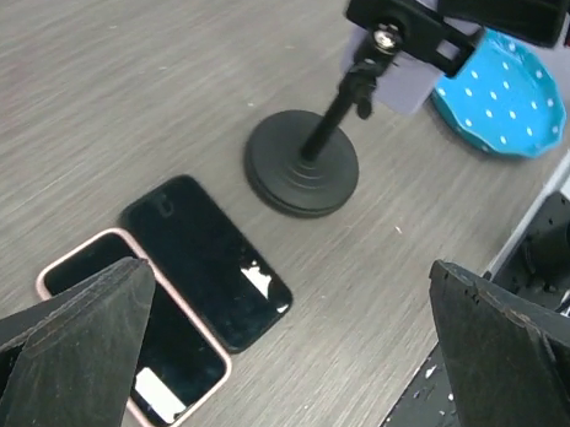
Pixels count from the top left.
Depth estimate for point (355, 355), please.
I'd estimate 41.4 cm.

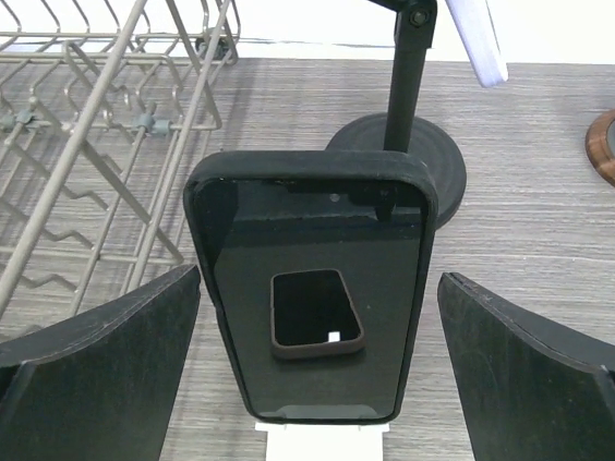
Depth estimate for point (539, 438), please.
I'd estimate 7.8 cm.

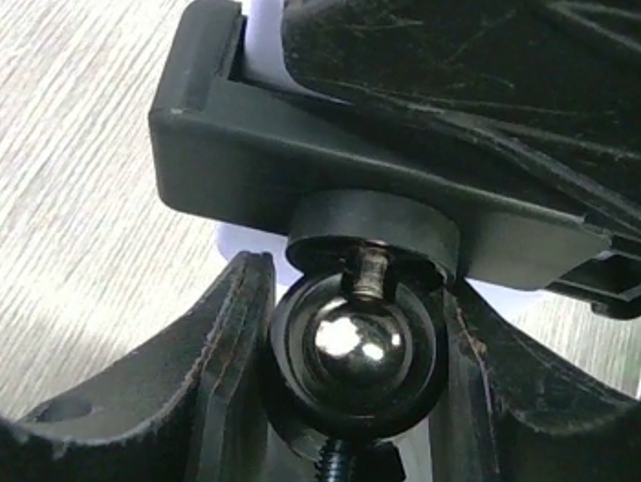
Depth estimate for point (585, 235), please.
I'd estimate 10.9 cm.

